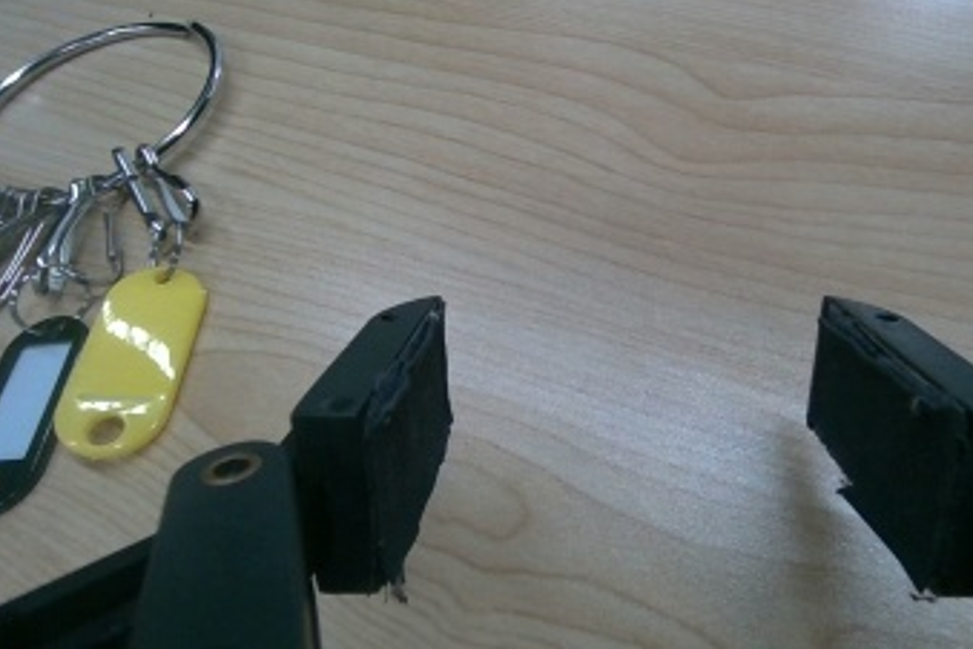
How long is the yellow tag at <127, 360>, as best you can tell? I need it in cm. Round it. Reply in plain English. The estimated length of the yellow tag at <127, 360> is 5 cm.
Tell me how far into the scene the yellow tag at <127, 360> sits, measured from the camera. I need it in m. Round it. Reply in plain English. In camera coordinates, the yellow tag at <127, 360> has a depth of 0.14 m.
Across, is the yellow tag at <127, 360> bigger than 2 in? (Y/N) N.
